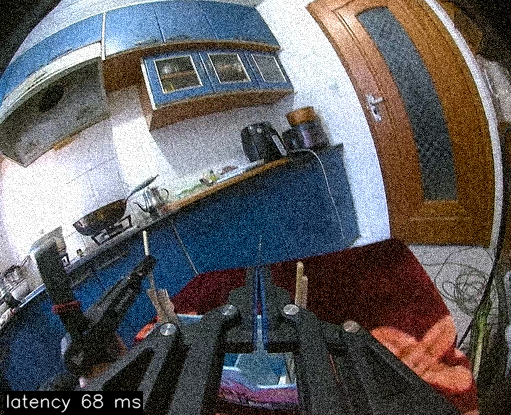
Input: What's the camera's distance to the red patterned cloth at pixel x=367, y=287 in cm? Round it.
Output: 27cm.
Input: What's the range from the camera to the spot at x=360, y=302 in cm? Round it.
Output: 25cm.
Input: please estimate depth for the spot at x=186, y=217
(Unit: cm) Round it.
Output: 73cm.
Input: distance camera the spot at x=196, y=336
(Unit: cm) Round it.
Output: 6cm.
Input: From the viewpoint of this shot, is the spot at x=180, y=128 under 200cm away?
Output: Yep.
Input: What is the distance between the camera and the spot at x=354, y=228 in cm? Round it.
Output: 143cm.
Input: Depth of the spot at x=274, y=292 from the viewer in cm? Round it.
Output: 9cm.
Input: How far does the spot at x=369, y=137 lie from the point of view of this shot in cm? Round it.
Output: 107cm.
